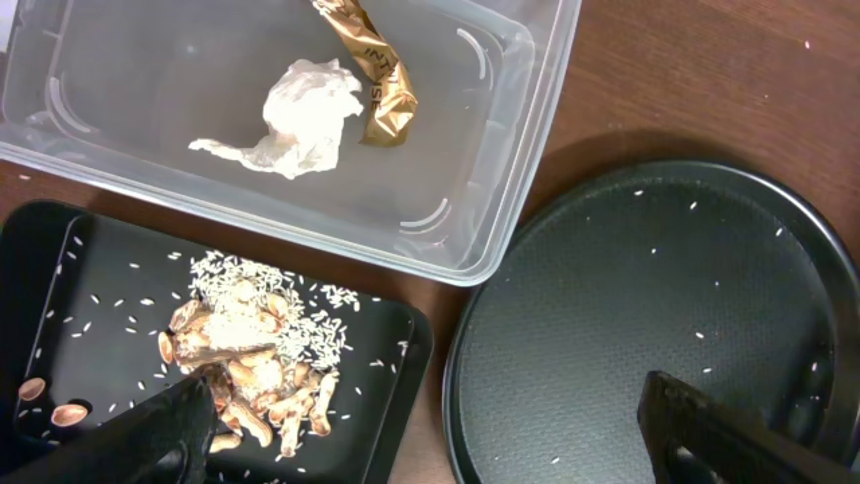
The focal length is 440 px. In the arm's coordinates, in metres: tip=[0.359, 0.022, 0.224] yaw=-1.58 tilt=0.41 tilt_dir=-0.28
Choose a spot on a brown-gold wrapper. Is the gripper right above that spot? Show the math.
Brown-gold wrapper: at (370, 67)
Where the gripper would land: (393, 268)
Offset right in the picture: about -0.018 m
Offset up in the picture: about 0.137 m
Picture right, in the arm's axes = (cos(yaw), sin(yaw)) = (cos(-1.58), sin(-1.58)) = (-0.009, -1.000)
Picture up, in the arm's axes = (-sin(yaw), cos(yaw)) = (1.000, -0.009)
Move = offset right * picture right + offset up * picture up = -0.018 * (-0.009, -1.000) + 0.137 * (1.000, -0.009) = (0.137, 0.017) m
Goal = tip + move = (0.359, 0.022) + (0.137, 0.017) = (0.496, 0.039) m
Length of the move = sqrt(0.137^2 + 0.017^2) = 0.138 m
Lined up (within 0.02 m)? 0.138 >= 0.02, so no
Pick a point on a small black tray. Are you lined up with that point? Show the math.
Small black tray: at (397, 390)
Where the gripper would land: (393, 268)
Offset right in the picture: about 0.003 m
Offset up in the picture: about -0.095 m
Picture right, in the arm's axes = (cos(yaw), sin(yaw)) = (cos(-1.58), sin(-1.58)) = (-0.009, -1.000)
Picture up, in the arm's axes = (-sin(yaw), cos(yaw)) = (1.000, -0.009)
Move = offset right * picture right + offset up * picture up = 0.003 * (-0.009, -1.000) + (-0.095) * (1.000, -0.009) = (-0.095, -0.002) m
Goal = tip + move = (0.359, 0.022) + (-0.095, -0.002) = (0.264, 0.020) m
Length of the move = sqrt((-0.095)^2 + (-0.002)^2) = 0.095 m
Lined up (within 0.02 m)? 0.095 >= 0.02, so no
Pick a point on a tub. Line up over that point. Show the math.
Tub: at (519, 160)
Where the gripper would land: (393, 268)
Offset right in the picture: about 0.061 m
Offset up in the picture: about 0.070 m
Picture right, in the arm's axes = (cos(yaw), sin(yaw)) = (cos(-1.58), sin(-1.58)) = (-0.009, -1.000)
Picture up, in the arm's axes = (-sin(yaw), cos(yaw)) = (1.000, -0.009)
Move = offset right * picture right + offset up * picture up = 0.061 * (-0.009, -1.000) + 0.070 * (1.000, -0.009) = (0.069, -0.062) m
Goal = tip + move = (0.359, 0.022) + (0.069, -0.062) = (0.428, -0.040) m
Length of the move = sqrt(0.069^2 + (-0.062)^2) = 0.093 m
Lined up already (within 0.02 m)? 0.093 >= 0.02, so no
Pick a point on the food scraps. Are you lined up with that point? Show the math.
Food scraps: at (249, 358)
Where the gripper would land: (393, 268)
Offset right in the picture: about -0.103 m
Offset up in the picture: about -0.064 m
Picture right, in the arm's axes = (cos(yaw), sin(yaw)) = (cos(-1.58), sin(-1.58)) = (-0.009, -1.000)
Picture up, in the arm's axes = (-sin(yaw), cos(yaw)) = (1.000, -0.009)
Move = offset right * picture right + offset up * picture up = -0.103 * (-0.009, -1.000) + (-0.064) * (1.000, -0.009) = (-0.063, 0.104) m
Goal = tip + move = (0.359, 0.022) + (-0.063, 0.104) = (0.296, 0.126) m
Length of the move = sqrt((-0.063)^2 + 0.104^2) = 0.122 m
Lined up (within 0.02 m)? 0.122 >= 0.02, so no
